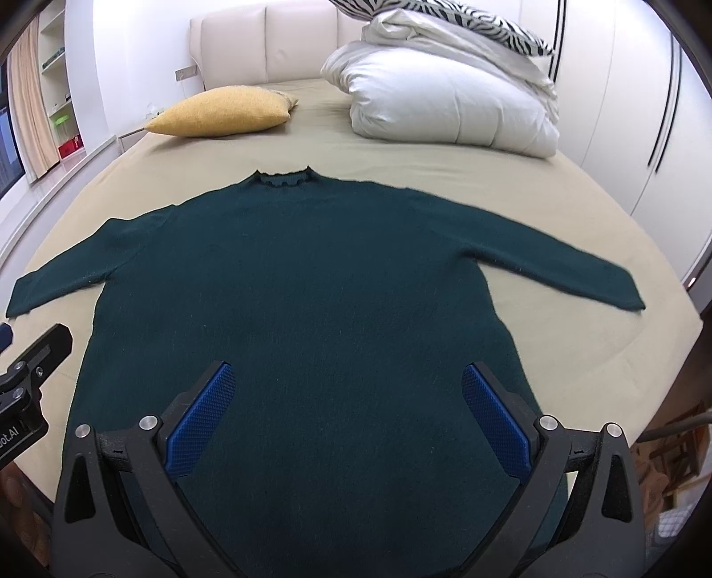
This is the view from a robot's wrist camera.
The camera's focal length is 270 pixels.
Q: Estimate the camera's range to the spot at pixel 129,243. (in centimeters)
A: 30.9
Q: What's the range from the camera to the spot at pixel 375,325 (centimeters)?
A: 24.9
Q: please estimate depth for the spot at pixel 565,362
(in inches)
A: 8.9
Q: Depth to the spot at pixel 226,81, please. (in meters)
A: 1.277
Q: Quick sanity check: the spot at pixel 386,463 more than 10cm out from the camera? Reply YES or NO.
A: YES.
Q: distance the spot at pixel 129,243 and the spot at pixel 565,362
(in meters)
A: 0.595
